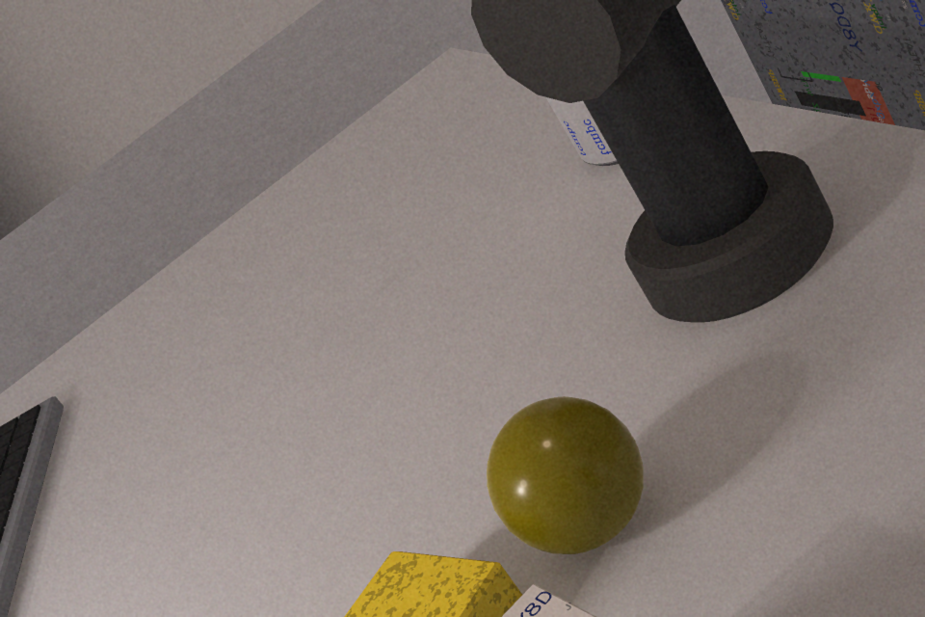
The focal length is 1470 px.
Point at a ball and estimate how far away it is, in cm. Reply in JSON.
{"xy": [565, 475], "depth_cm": 59.6}
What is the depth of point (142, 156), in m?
4.738
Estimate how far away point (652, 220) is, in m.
0.733
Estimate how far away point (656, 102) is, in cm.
68.1
